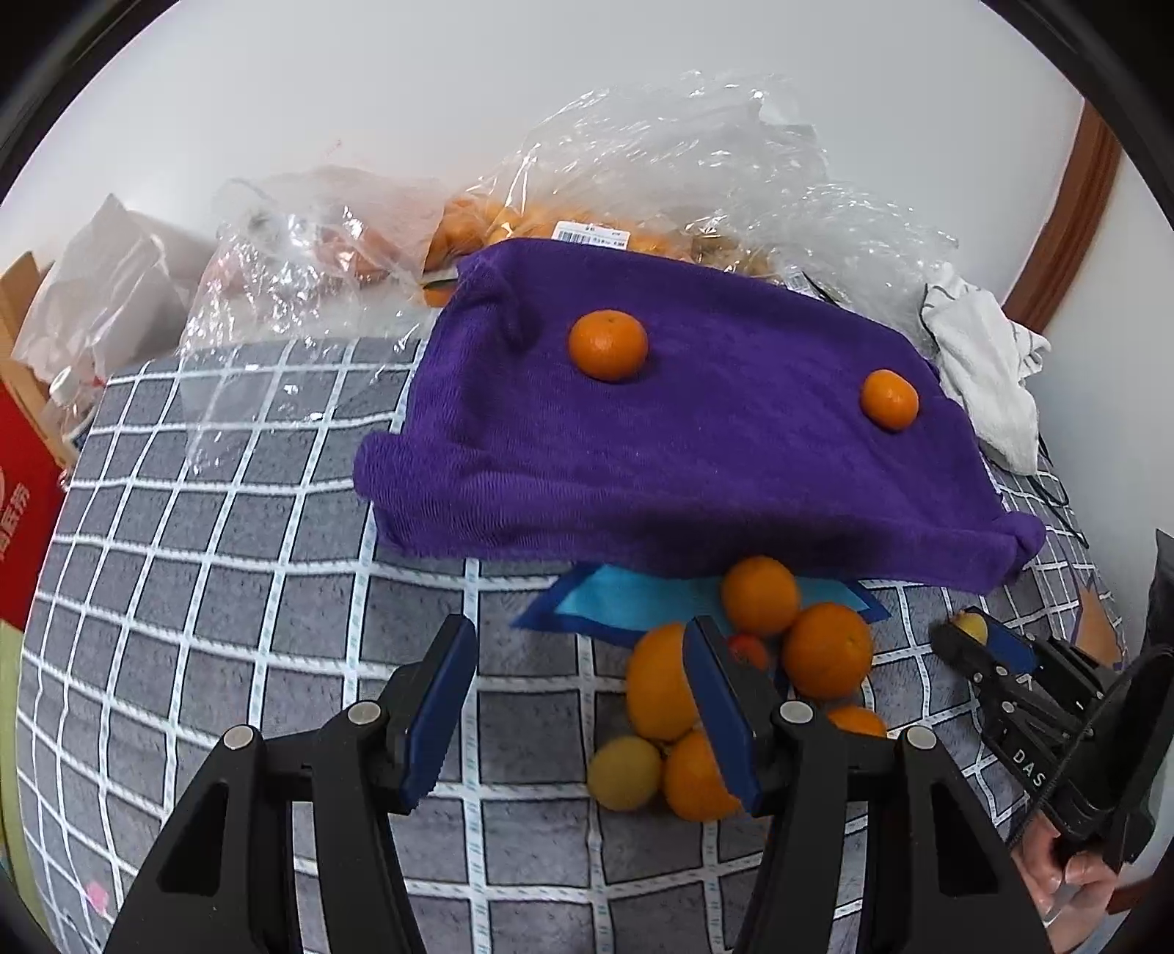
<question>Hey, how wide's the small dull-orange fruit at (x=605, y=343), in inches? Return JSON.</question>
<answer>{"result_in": 1.6}</answer>
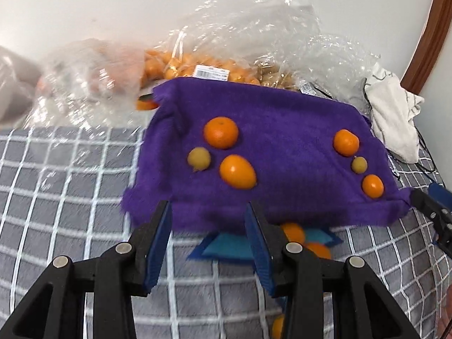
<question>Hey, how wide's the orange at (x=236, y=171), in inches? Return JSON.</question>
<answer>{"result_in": 1.2}</answer>
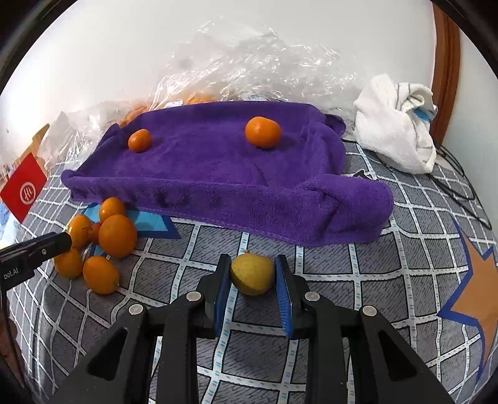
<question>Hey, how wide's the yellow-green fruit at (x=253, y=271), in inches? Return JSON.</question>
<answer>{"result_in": 1.0}</answer>
